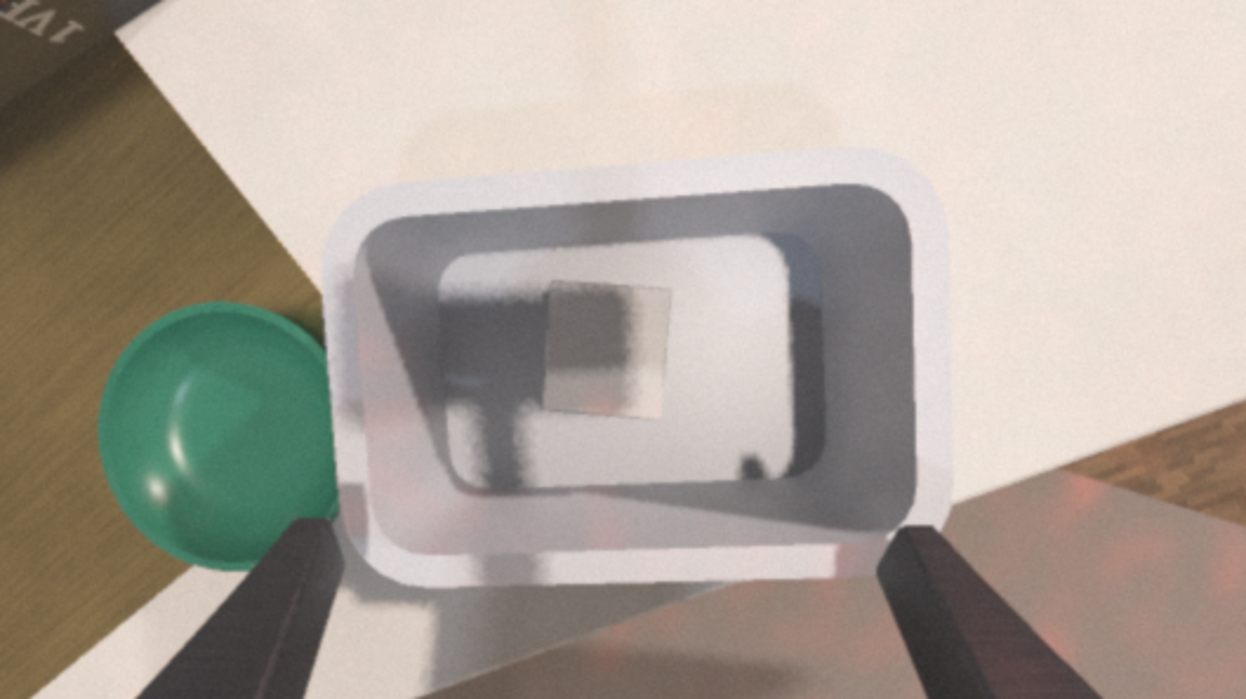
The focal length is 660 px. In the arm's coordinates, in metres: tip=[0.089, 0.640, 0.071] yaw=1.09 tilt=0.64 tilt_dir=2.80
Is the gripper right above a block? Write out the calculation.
Block: pixel (606, 349)
Going straight down, the gripper lands at: (621, 457)
Gap right in the image: about -0.005 m
Gap up in the image: about 0.035 m
Image right, in the arm's axes = (cos(yaw), sin(yaw)) = (cos(1.09), sin(1.09)) = (0.462, 0.887)
Image up, in the arm's axes = (-sin(yaw), cos(yaw)) = (-0.887, 0.462)
Move = gap right * image right + gap up * image up = -0.005 * (0.462, 0.887) + 0.035 * (-0.887, 0.462) = (-0.033, 0.012) m
Target = tip + move = (0.089, 0.640) + (-0.033, 0.012) = (0.056, 0.652) m
Length of the move = sqrt((-0.033)^2 + 0.012^2) = 0.035 m
Lined up (within 0.02 m)? 0.035 >= 0.02, so no
